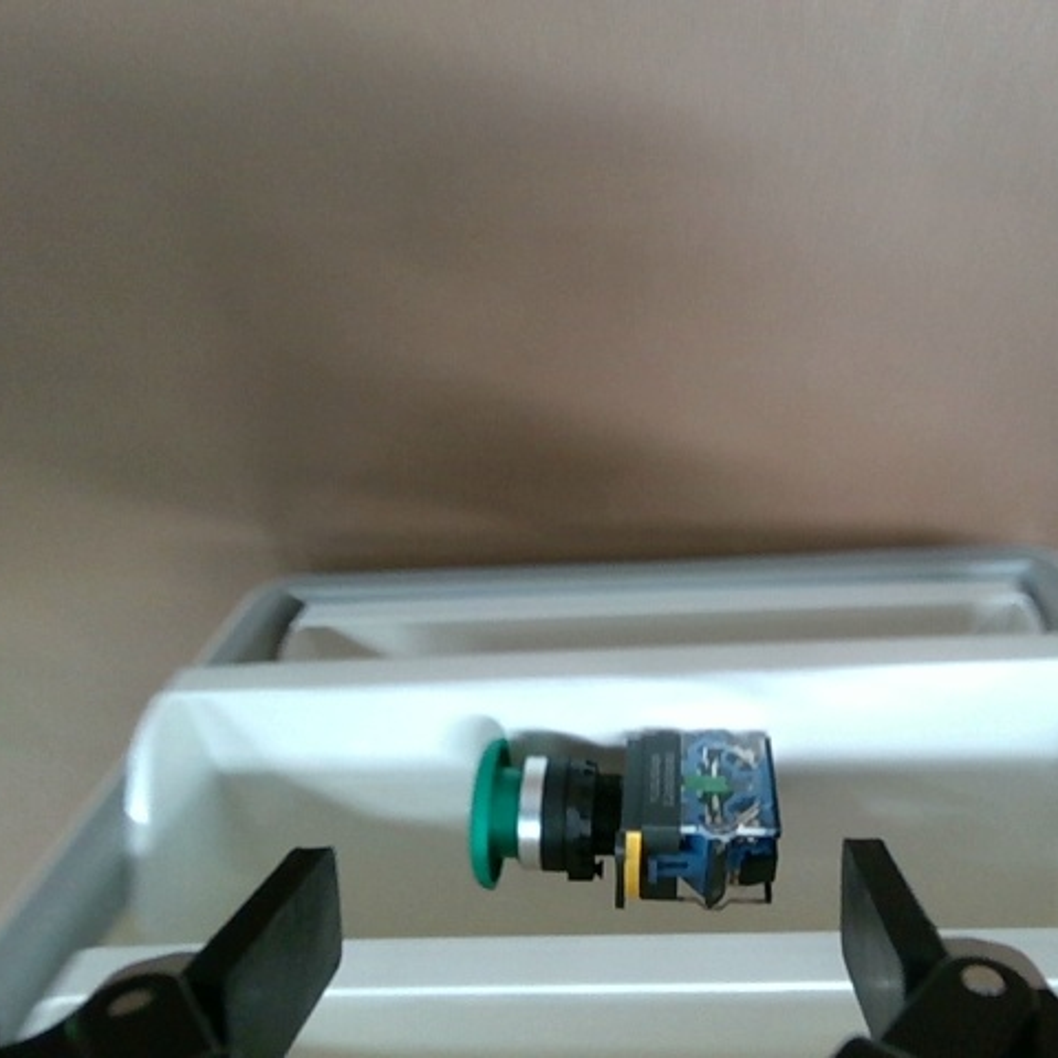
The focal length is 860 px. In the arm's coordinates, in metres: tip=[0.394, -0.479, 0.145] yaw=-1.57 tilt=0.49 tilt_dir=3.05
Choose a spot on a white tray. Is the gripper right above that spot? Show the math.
White tray: pixel (331, 752)
Spot straight below the gripper: (636, 481)
Gap right in the picture ~ -0.080 m
Gap up in the picture ~ -0.034 m
Picture right, in the arm's axes = (cos(yaw), sin(yaw)) = (cos(-1.57), sin(-1.57)) = (0.001, -1.000)
Picture up, in the arm's axes = (-sin(yaw), cos(yaw)) = (1.000, 0.001)
Move = gap right * picture right + gap up * picture up = -0.080 * (0.001, -1.000) + (-0.034) * (1.000, 0.001) = (-0.034, 0.080) m
Goal = tip + move = (0.394, -0.479) + (-0.034, 0.080) = (0.360, -0.399) m
Length of the move = sqrt((-0.034)**2 + 0.080**2) = 0.087 m
Lined up (within 0.02 m)? 0.087 >= 0.02, so no
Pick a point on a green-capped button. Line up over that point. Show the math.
Green-capped button: pixel (620, 812)
Spot straight below the gripper: (636, 481)
Gap right in the picture ~ 0.001 m
Gap up in the picture ~ -0.032 m
Picture right, in the arm's axes = (cos(yaw), sin(yaw)) = (cos(-1.57), sin(-1.57)) = (0.001, -1.000)
Picture up, in the arm's axes = (-sin(yaw), cos(yaw)) = (1.000, 0.001)
Move = gap right * picture right + gap up * picture up = 0.001 * (0.001, -1.000) + (-0.032) * (1.000, 0.001) = (-0.032, -0.001) m
Goal = tip + move = (0.394, -0.479) + (-0.032, -0.001) = (0.362, -0.480) m
Length of the move = sqrt((-0.032)**2 + (-0.001)**2) = 0.032 m
Lined up before moving (within 0.02 m)? 0.032 >= 0.02, so no
